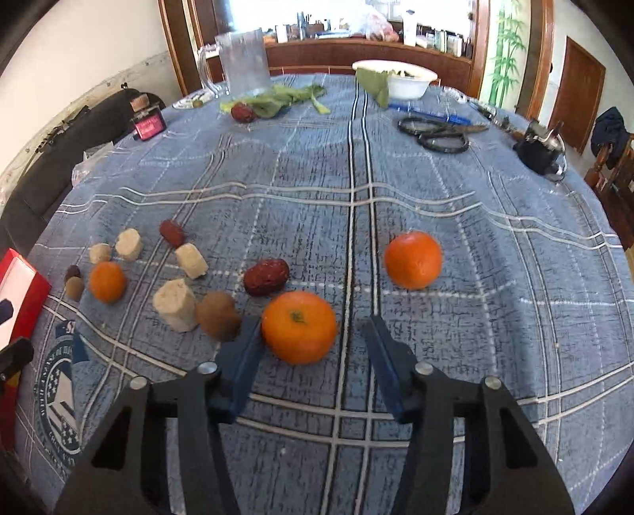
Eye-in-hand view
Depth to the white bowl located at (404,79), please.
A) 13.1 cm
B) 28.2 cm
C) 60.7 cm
B
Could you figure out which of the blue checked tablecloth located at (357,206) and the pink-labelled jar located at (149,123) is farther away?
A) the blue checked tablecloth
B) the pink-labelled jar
B
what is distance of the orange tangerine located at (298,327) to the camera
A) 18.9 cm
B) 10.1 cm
B
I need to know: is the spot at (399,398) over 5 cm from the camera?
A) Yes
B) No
A
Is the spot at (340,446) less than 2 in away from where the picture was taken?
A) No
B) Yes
A
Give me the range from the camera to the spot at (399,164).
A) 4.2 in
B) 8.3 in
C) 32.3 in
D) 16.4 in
B
